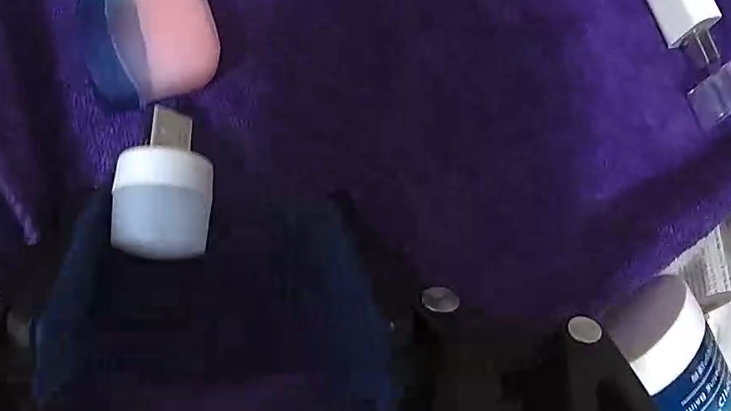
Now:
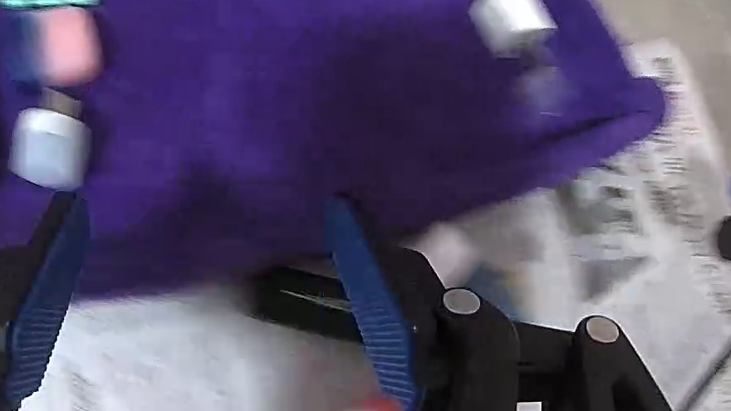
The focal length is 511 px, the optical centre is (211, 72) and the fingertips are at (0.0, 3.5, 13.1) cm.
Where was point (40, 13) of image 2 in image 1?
out of view
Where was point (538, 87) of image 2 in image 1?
[719, 91]
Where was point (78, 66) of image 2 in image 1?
[190, 64]
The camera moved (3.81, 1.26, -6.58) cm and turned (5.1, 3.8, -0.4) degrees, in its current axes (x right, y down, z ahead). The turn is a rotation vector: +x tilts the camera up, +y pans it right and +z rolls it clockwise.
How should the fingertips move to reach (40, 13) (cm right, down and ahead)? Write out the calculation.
Match in image 1: out of view, so can't triangulate
Depth ≈ 20.4 cm
Right of the camera ≈ -7.1 cm
Down from the camera ≈ -2.4 cm
From the fingertips = (right, down, depth) - fingertips = (-7.1, -2.4, 20.4) - (0.0, 3.5, 13.1) = (-7.1, -5.9, 7.3) cm
Between the fingers? no
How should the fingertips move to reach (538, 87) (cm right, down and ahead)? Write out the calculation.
Match in image 1: (719, 91)
Lens distortion: too large to triangulate
Depth ≈ 20.3 cm
Right of the camera ≈ 15.3 cm
Down from the camera ≈ 0.7 cm
From the fingertips = (right, down, depth) - fingertips = (15.3, 0.7, 20.3) - (0.0, 3.5, 13.1) = (15.3, -2.8, 7.2) cm
Between the fingers? no
